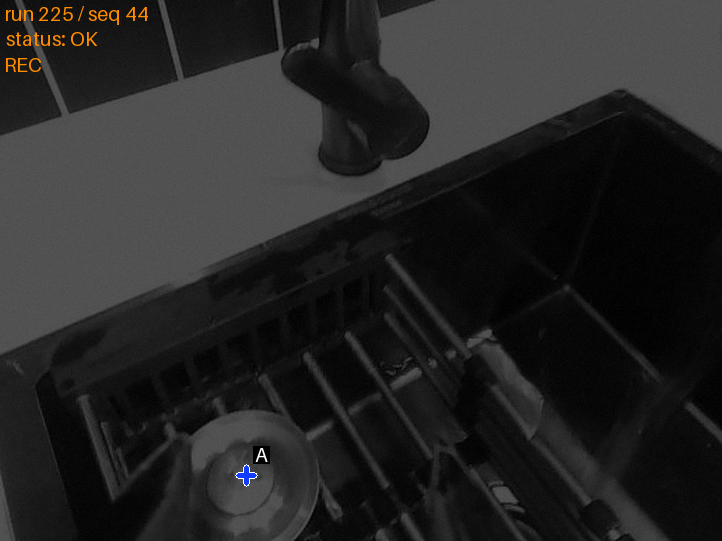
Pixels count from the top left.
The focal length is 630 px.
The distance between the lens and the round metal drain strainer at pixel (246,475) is 0.351 metres.
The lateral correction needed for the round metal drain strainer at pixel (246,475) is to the left.
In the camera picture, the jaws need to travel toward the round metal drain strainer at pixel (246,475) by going down.
